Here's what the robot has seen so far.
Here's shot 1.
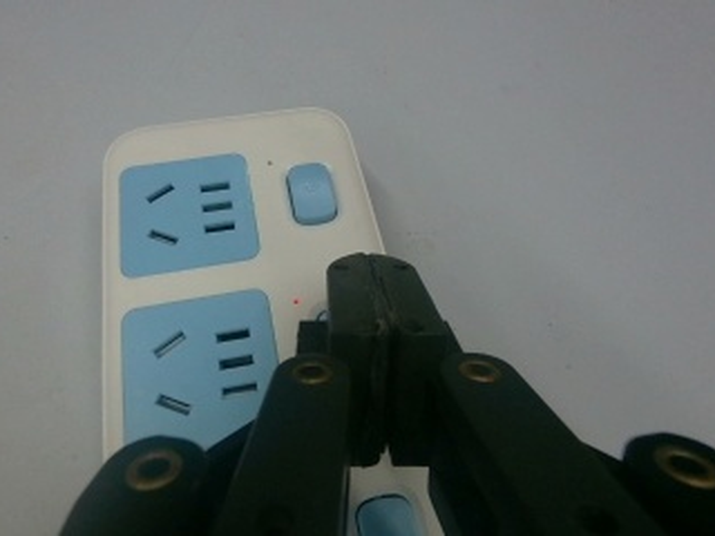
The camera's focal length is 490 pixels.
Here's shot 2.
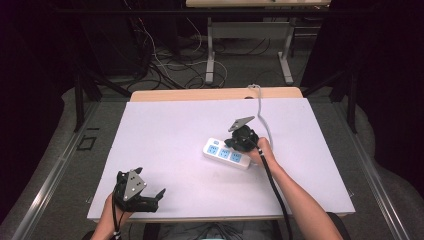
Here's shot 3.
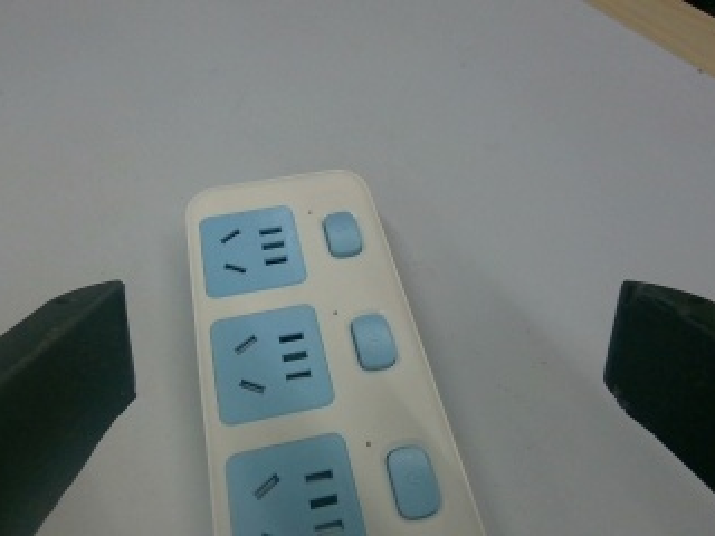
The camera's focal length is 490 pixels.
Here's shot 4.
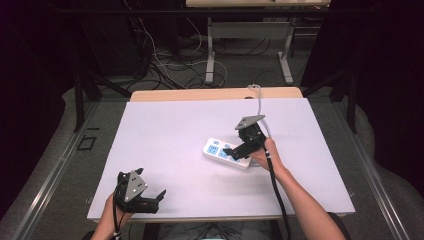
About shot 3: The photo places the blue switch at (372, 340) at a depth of 151 mm.
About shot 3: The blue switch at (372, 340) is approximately 11 mm in width.
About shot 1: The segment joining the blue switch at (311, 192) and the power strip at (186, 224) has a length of 33 mm.
